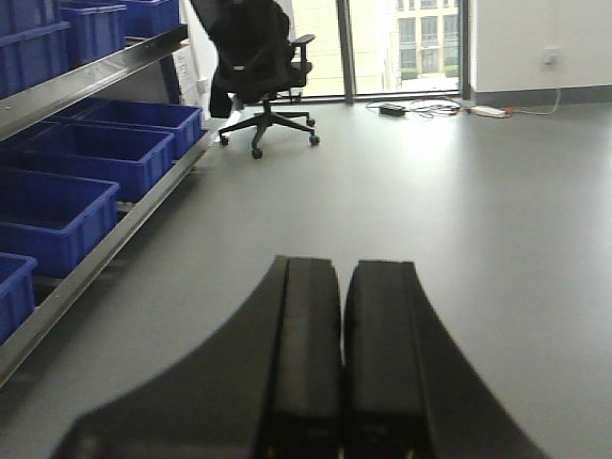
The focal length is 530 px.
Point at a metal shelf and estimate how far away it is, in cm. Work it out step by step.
Pixel: (96, 70)
Edges: (84, 65), (97, 92)
Apparent size = √((97 − 84)² + (92 − 65)²) = 30 px
Real size ≈ 10.6 cm
Depth = focal length × real size / apparent size = 530 × 10.6 / 30 = 187.3 cm
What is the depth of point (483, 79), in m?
3.445
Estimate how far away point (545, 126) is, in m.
2.991
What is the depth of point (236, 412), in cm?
7.0
